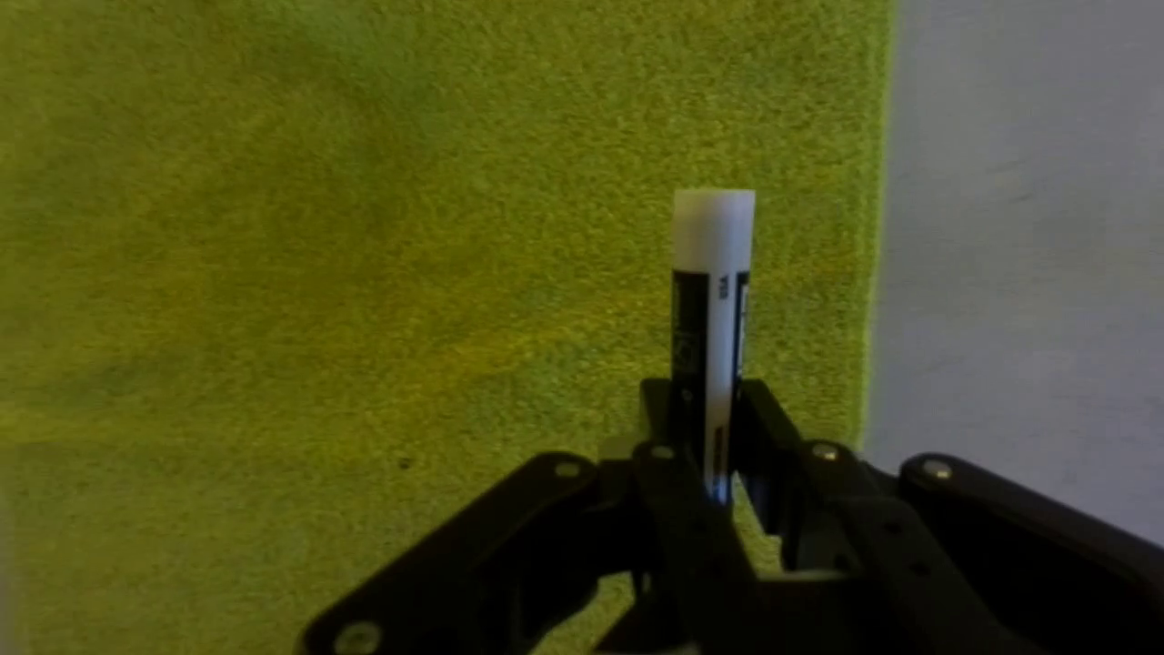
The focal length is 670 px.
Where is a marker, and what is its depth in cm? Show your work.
Position in the image: (713, 210)
Endpoints: (672, 342), (742, 347)
Size in the image = √((742 − 672)² + (347 − 342)²) = 70 px
Actual size ≈ 1.6 cm
Distance from the camera = focal length × actual size / size in the image = 670 × 1.6 / 70 = 15.3 cm
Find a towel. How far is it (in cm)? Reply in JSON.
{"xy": [337, 192], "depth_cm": 22.0}
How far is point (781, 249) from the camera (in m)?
0.21
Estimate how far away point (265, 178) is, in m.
0.22
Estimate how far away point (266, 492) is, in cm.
24.3
